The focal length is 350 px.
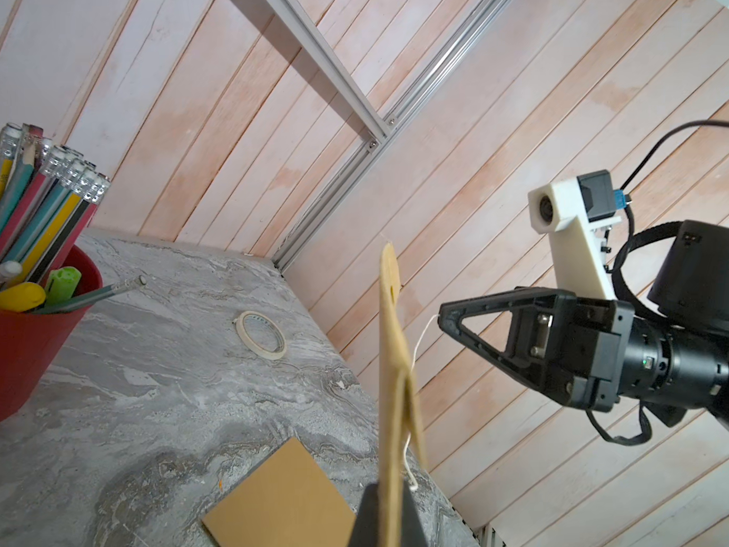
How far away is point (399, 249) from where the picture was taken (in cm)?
79.7

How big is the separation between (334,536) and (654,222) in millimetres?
714

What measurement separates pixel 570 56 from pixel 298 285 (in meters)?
0.731

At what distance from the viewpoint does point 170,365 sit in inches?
16.51

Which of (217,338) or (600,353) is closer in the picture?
(600,353)

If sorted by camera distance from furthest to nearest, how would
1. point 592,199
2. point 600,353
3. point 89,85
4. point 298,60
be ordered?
point 298,60, point 89,85, point 592,199, point 600,353

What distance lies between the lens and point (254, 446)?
1.375 ft

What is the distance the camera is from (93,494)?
0.280 m

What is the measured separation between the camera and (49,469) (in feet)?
0.899

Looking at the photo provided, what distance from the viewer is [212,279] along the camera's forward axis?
0.604 metres

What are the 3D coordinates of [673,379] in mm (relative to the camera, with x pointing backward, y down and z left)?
(-219, 66, -206)

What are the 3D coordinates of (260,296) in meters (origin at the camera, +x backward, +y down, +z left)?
(-0.676, 0.043, 0.193)

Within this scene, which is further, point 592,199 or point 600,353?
point 592,199

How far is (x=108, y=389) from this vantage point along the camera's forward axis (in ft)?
1.146

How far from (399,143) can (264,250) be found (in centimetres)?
37.9

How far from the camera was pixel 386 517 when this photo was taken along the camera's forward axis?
0.245 feet

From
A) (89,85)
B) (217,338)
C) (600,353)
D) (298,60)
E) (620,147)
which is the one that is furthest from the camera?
(620,147)

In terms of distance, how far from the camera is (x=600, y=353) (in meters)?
0.207

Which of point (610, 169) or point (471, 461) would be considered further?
point (471, 461)

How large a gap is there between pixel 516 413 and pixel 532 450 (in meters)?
0.073

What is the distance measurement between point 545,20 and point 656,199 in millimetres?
391

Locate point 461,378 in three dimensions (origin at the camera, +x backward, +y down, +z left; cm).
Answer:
(-73.3, 21.2, -20.8)

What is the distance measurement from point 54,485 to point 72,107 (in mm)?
366
